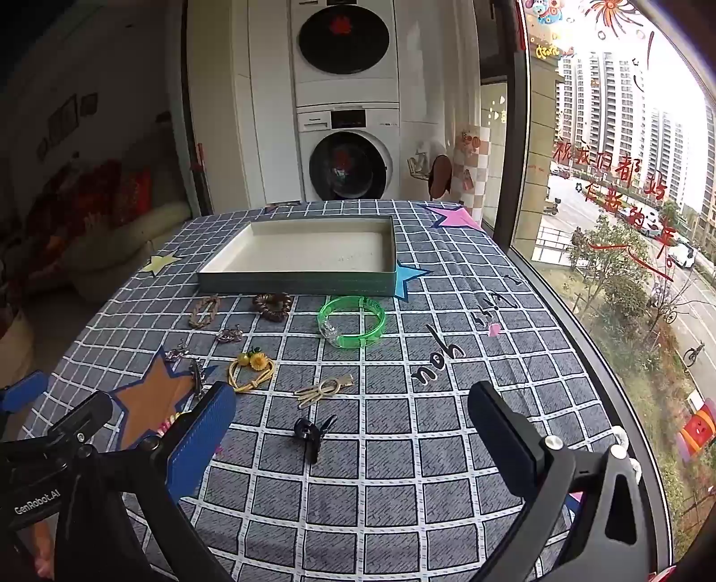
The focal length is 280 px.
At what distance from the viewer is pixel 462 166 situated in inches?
40.97

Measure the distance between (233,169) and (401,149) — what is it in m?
0.937

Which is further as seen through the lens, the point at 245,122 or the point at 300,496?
the point at 245,122

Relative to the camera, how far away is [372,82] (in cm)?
114.8

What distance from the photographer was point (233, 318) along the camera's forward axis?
328 mm

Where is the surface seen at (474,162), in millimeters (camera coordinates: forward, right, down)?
(999, 543, -627)

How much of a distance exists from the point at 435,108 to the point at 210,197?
1.365m

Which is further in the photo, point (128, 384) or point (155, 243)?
point (155, 243)

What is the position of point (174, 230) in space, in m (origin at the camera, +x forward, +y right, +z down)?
(1.215, -0.937, -0.402)

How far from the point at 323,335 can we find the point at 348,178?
135.2 cm

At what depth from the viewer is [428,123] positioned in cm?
132.1

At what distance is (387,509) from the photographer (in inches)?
6.14

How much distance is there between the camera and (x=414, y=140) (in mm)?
1369

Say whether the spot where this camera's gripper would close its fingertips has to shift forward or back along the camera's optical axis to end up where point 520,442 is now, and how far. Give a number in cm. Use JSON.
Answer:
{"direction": "back", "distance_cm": 6.7}

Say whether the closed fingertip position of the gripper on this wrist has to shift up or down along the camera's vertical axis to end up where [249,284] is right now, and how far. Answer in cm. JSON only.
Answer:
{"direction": "up", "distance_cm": 6.6}

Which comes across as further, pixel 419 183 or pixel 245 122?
pixel 419 183

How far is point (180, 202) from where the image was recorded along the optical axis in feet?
4.186

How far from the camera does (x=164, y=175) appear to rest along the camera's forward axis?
1324 millimetres

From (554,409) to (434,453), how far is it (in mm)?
130

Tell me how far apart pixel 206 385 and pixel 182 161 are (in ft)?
4.812

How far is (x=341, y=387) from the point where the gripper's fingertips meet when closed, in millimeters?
120

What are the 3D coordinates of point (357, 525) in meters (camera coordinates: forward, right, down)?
(0.147, 0.005, 0.153)

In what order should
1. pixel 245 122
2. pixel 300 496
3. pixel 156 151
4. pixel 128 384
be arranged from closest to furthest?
pixel 300 496
pixel 128 384
pixel 245 122
pixel 156 151

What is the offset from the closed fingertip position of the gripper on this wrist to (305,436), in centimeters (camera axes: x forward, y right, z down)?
(7.2, -3.7, 6.8)

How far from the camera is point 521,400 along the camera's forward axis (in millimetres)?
213

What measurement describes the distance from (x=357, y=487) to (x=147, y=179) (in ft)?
6.548

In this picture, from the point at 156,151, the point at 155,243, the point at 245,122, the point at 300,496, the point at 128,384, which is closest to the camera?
the point at 300,496
